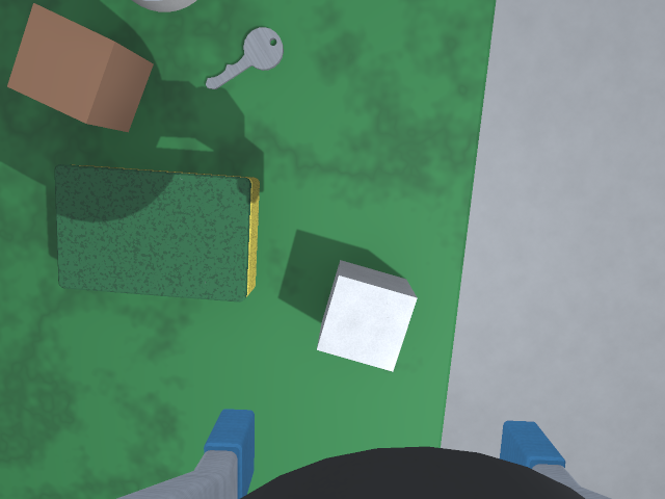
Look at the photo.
Camera-wise, the block at x=79, y=71 or the key at x=253, y=56, which is closer?
=> the block
Give the 3D distance separating the point at x=661, y=178 and the sponge at x=156, y=232.
=> 1067 millimetres
camera to the sponge at x=156, y=232 distance pls
=> 228 millimetres
Give the depth of the cube at x=367, y=316 relative to the camera.
=> 219 millimetres
